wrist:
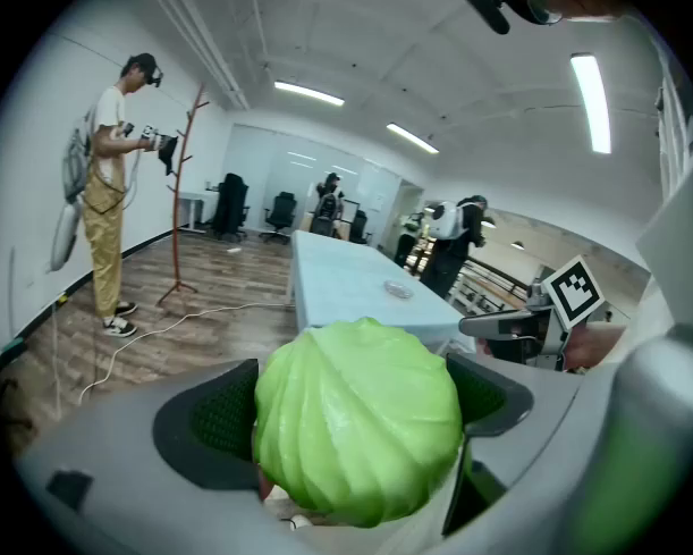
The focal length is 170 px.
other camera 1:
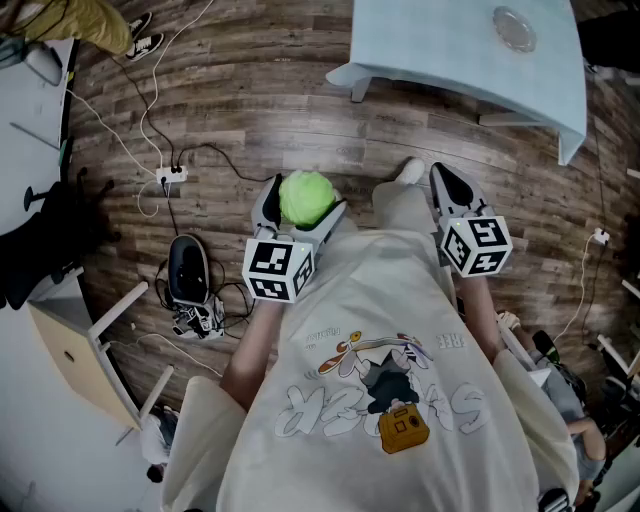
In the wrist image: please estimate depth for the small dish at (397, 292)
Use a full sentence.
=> Relative to the camera, the small dish at (397, 292) sits at a depth of 0.85 metres.
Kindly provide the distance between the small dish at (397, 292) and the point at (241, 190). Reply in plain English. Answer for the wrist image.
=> Straight-line distance, the small dish at (397, 292) to the point at (241, 190): 2.83 metres.
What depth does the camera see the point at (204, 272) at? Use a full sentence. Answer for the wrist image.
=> The range from the camera to the point at (204, 272) is 1.58 metres.
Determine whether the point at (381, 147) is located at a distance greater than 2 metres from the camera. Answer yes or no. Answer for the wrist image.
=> Yes
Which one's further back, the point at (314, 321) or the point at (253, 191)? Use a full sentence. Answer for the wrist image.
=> Of the pair the point at (314, 321) and the point at (253, 191), the one farther out is the point at (253, 191).
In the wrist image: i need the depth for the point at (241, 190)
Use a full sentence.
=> The z-distance from the camera to the point at (241, 190) is 2.31 metres.
